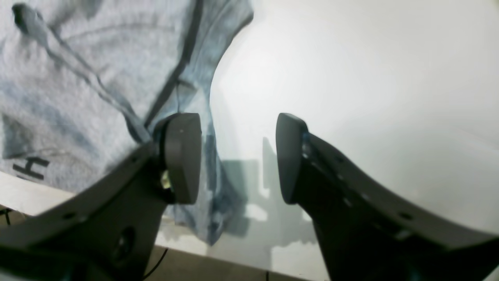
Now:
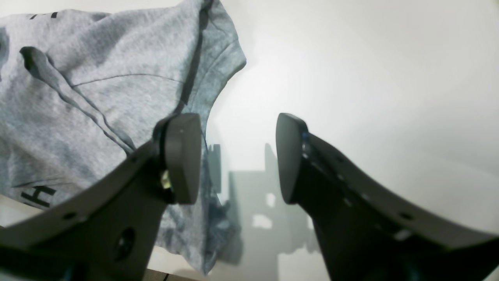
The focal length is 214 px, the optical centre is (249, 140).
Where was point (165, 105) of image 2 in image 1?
[166, 62]
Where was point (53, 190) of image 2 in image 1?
[47, 161]
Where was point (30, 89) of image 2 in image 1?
[18, 47]
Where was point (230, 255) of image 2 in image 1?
[236, 227]
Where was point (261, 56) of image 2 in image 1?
[271, 9]
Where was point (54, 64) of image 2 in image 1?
[43, 19]
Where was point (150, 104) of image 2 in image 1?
[149, 61]
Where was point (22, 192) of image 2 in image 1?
[14, 165]
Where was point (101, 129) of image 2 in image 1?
[95, 91]
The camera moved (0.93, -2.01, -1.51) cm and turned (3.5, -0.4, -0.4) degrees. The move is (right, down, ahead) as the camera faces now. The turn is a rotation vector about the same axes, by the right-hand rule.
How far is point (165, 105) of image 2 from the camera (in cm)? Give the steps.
In image 1: (166, 62)
Lens distortion: small
Without the rotation = (166, 62) rotated by (-3.5, 0.4, 0.4) degrees = (170, 76)
Shift in y = 76 - 105 = -29 px
Pixels from centre = 76 - 140 = -64 px
Depth = (focal length · move down - pixels from centre · move ahead) / shift = (214 · (-2.01) - (-64) · (-1.51)) / (-29) = (-430.14 - 96.64) / (-29) = -526.78 / (-29) = 18.2 cm
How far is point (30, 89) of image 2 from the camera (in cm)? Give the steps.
In image 1: (18, 47)
Lens distortion: too large to triangulate
Depth ≈ 19.3 cm
